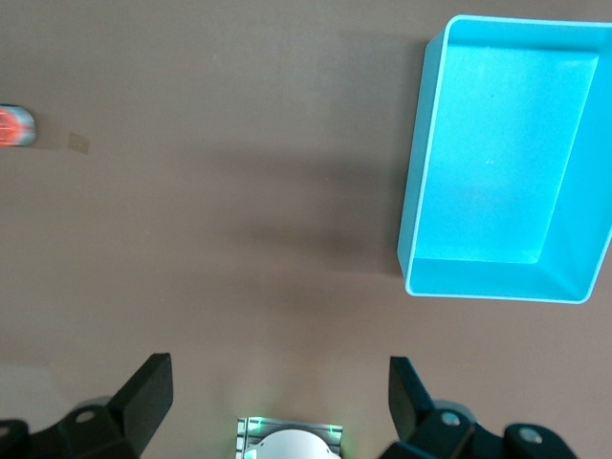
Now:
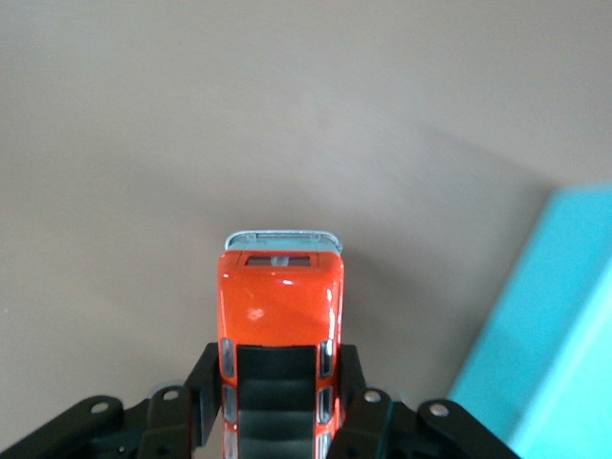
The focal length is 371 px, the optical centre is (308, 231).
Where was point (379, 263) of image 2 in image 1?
[341, 122]
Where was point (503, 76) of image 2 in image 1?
out of view
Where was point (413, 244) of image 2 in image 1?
[355, 104]
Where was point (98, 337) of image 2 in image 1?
[206, 225]
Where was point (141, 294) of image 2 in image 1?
[220, 191]
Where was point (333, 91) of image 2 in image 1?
[280, 33]
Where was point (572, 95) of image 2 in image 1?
out of view
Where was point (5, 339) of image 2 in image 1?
[157, 247]
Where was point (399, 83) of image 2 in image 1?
[314, 14]
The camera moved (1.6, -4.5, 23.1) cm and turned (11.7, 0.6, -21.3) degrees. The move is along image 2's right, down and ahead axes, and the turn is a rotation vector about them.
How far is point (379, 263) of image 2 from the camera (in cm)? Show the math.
Same point in image 1: (341, 122)
Lens distortion: small
With the camera's turn undone = (341, 122) rotated by (-11.7, -0.6, 21.3) degrees = (359, 217)
Disparity in y = 217 - 263 = -46 px
Pixels from centre = 217 - 231 = -14 px
Depth = (focal length × move down - pixels from centre × move ahead) / disparity = (371 × (-4.5) - (-14) × 23.1) / (-46) = (-1669.5 - (-323.4)) / (-46) = -1346.1 / (-46) = 29.3 cm
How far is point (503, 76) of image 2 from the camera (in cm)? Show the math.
Same point in image 1: out of view, so can't triangulate
Depth ≈ 26.2 cm
